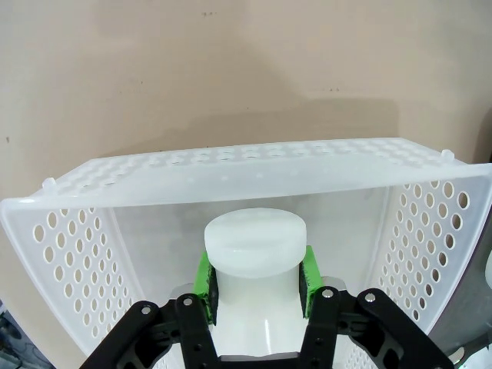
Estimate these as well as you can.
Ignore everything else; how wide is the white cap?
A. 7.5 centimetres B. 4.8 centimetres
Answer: B. 4.8 centimetres
